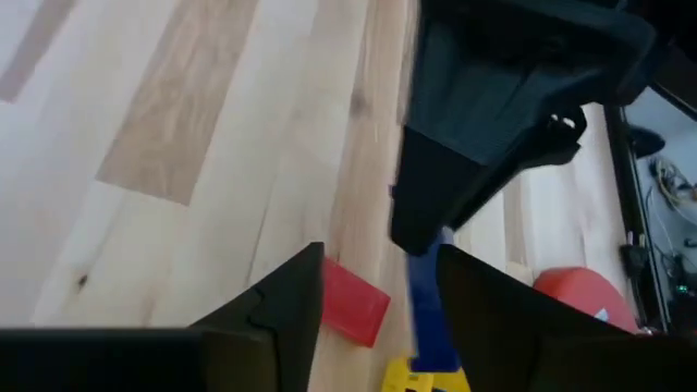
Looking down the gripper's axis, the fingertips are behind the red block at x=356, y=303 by 84mm.
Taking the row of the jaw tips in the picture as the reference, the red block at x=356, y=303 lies below it.
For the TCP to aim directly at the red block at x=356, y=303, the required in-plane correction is 6mm left and 80mm down.
